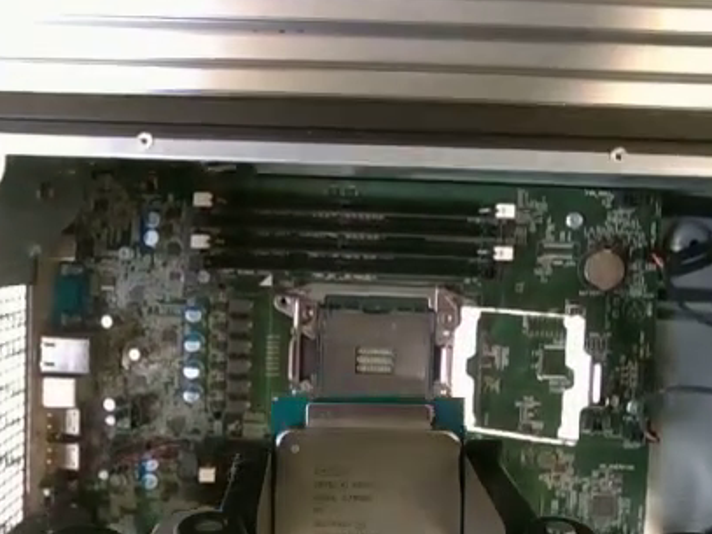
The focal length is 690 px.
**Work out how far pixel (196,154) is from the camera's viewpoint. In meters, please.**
~0.201 m

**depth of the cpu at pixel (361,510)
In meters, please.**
~0.158 m

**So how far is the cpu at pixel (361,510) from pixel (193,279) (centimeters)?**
~21.5 cm

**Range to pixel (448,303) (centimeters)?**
~35.3 cm

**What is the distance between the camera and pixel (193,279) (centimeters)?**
~34.9 cm

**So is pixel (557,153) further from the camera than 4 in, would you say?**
yes

